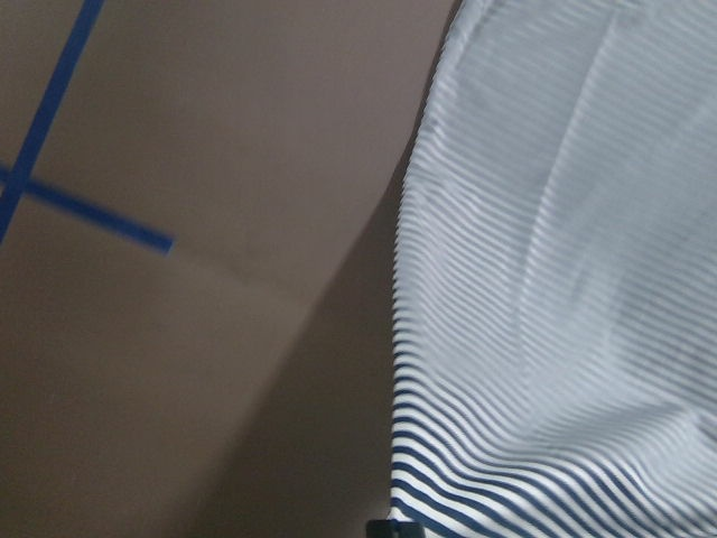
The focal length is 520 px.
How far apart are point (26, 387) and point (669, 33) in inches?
16.81

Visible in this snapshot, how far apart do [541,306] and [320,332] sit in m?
0.133

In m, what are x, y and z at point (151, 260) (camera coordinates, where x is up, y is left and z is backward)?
(0.007, 0.117, -0.295)

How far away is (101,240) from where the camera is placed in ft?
0.963

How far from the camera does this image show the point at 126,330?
29.5 cm

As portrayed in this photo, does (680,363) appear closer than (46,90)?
No

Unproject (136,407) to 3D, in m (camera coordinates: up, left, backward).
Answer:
(-0.077, 0.127, -0.297)

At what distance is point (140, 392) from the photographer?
0.297 m

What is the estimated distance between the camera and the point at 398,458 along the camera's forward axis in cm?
19.7

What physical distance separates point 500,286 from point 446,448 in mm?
124

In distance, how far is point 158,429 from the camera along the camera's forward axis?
298 millimetres

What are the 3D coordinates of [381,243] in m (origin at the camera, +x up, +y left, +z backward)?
(0.016, -0.013, -0.303)

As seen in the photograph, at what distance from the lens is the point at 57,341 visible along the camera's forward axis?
29.3cm

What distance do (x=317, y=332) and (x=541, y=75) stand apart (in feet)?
0.657

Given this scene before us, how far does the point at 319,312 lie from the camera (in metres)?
0.302

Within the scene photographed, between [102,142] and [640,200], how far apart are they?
31.7 centimetres

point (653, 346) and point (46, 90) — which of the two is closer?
point (46, 90)

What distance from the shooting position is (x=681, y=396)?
1.022 feet

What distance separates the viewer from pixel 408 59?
0.989 feet

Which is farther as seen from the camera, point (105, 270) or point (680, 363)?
point (680, 363)

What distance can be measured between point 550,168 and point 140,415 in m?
0.279
